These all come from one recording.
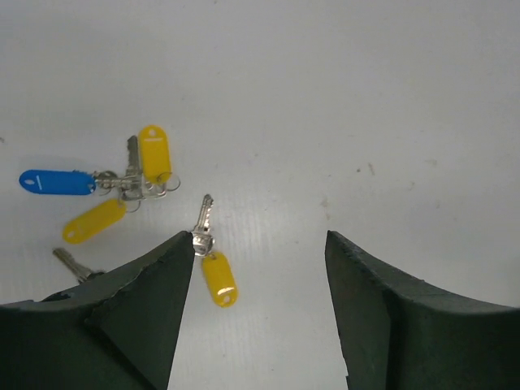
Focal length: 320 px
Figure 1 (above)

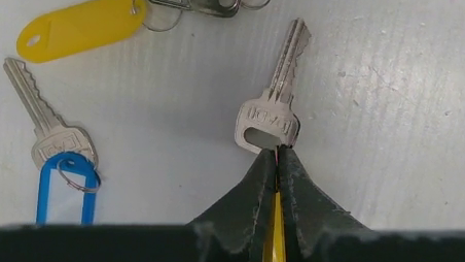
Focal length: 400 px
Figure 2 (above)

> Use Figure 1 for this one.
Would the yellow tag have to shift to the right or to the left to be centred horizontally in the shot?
right
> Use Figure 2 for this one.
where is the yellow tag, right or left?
left
